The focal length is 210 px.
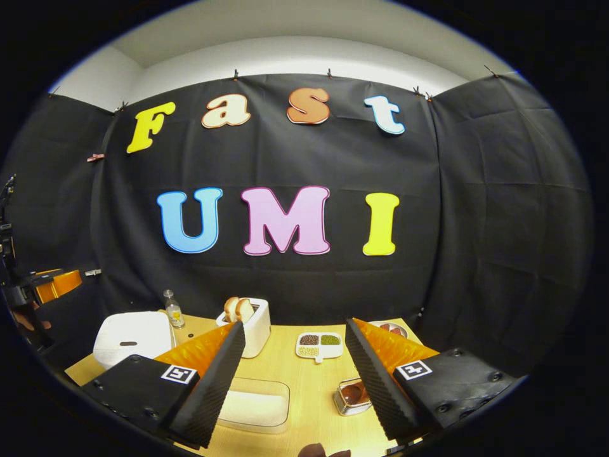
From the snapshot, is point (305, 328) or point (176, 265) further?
point (176, 265)

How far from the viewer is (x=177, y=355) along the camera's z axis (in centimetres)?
7.2

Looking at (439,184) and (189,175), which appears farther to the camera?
(439,184)

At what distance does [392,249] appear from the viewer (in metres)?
0.88

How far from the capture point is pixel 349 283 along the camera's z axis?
87.2 cm

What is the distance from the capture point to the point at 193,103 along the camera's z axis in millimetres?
736

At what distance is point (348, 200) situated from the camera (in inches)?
33.14

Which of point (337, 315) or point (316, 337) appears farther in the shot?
point (337, 315)

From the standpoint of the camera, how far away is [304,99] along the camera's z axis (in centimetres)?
78.7

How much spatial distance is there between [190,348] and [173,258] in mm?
910

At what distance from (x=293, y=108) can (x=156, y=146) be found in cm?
69.0

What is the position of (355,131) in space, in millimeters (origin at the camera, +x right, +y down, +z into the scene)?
(240, -502, 817)

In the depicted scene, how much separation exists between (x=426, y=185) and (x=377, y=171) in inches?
11.17

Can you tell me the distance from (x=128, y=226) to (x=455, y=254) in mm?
1579

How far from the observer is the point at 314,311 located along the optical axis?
87.2 centimetres

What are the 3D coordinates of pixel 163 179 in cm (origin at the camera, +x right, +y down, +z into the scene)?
(-64.8, -26.5, 75.1)

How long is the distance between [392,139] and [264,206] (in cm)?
70.8

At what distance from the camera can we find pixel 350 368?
463 millimetres

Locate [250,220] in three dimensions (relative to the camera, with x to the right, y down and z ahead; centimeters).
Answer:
(-22.4, -3.8, 82.1)

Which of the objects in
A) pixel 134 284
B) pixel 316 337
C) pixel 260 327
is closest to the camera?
pixel 260 327

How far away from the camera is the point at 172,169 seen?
0.76m

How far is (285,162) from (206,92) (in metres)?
0.66

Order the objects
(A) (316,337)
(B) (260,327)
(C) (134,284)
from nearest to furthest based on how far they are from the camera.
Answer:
(B) (260,327) → (A) (316,337) → (C) (134,284)
